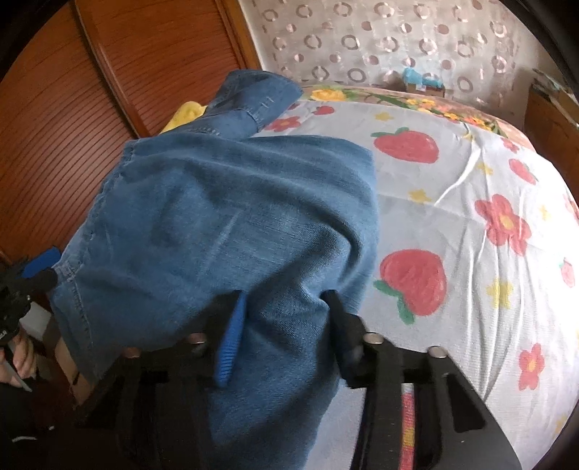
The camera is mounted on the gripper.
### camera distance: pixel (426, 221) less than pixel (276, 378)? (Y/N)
N

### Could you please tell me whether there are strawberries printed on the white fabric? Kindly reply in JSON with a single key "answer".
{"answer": "yes"}

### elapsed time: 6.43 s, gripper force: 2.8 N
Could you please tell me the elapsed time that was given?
The elapsed time given is 6.43 s.

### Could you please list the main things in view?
Denim garment, printed sheet, gripper, wooden panels

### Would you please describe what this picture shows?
A blue denim garment lies draped over a white sheet printed with strawberries and flowers, with dark gripper parts in the foreground and brown wooden panels behind.

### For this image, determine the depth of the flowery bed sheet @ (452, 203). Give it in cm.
14.6 centimeters

